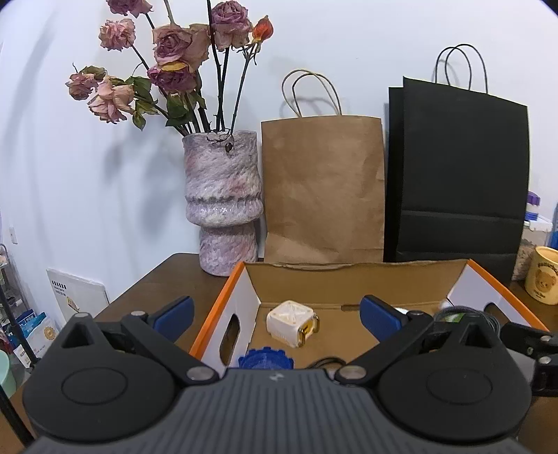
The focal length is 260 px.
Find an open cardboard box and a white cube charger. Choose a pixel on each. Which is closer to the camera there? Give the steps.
Open cardboard box: at (349, 276), depth ≈ 32.0 cm
White cube charger: at (291, 323), depth ≈ 26.1 cm
Depths: 26.1 < 32.0
Closer: white cube charger
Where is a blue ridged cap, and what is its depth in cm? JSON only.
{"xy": [267, 358], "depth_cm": 22.5}
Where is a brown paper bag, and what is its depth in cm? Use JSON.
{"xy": [323, 189], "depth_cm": 40.0}
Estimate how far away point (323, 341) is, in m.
0.273
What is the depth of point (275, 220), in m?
0.446
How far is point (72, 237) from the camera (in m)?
0.650
